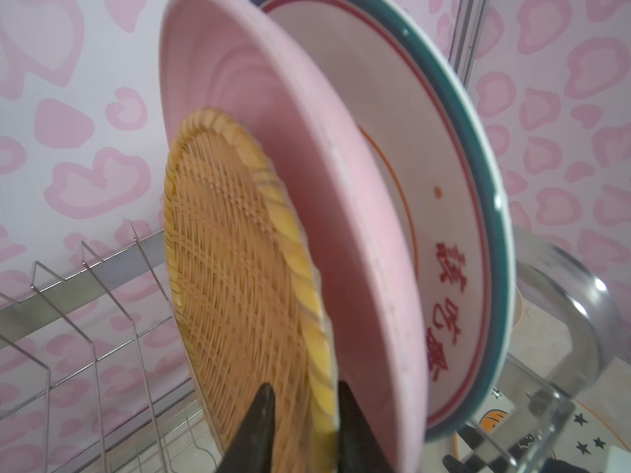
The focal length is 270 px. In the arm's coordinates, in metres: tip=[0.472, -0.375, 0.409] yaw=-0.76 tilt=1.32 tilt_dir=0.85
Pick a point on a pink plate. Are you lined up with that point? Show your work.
Pink plate: at (345, 218)
Going straight down, the gripper lands at: (299, 400)
Offset right in the picture ~ 0.018 m
Offset up in the picture ~ 0.013 m
Picture right, in the arm's axes = (cos(yaw), sin(yaw)) = (cos(-0.76), sin(-0.76)) = (0.725, -0.689)
Picture up, in the arm's axes = (-sin(yaw), cos(yaw)) = (0.689, 0.725)
Move = offset right * picture right + offset up * picture up = 0.018 * (0.725, -0.689) + 0.013 * (0.689, 0.725) = (0.022, -0.003) m
New position = tip + move = (0.472, -0.375) + (0.022, -0.003) = (0.494, -0.378) m
Length of the move = sqrt(0.022**2 + (-0.003)**2) = 0.022 m
Lined up (within 0.02 m)? 0.022 >= 0.02, so no
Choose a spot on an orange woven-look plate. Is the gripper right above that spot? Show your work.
Orange woven-look plate: at (253, 322)
Going straight down, the gripper lands at: (299, 400)
Offset right in the picture ~ -0.028 m
Offset up in the picture ~ 0.050 m
Picture right, in the arm's axes = (cos(yaw), sin(yaw)) = (cos(-0.76), sin(-0.76)) = (0.725, -0.689)
Picture up, in the arm's axes = (-sin(yaw), cos(yaw)) = (0.689, 0.725)
Move = offset right * picture right + offset up * picture up = -0.028 * (0.725, -0.689) + 0.050 * (0.689, 0.725) = (0.014, 0.056) m
New position = tip + move = (0.472, -0.375) + (0.014, 0.056) = (0.486, -0.319) m
Length of the move = sqrt(0.014**2 + 0.056**2) = 0.058 m
Lined up (within 0.02 m)? 0.058 >= 0.02, so no
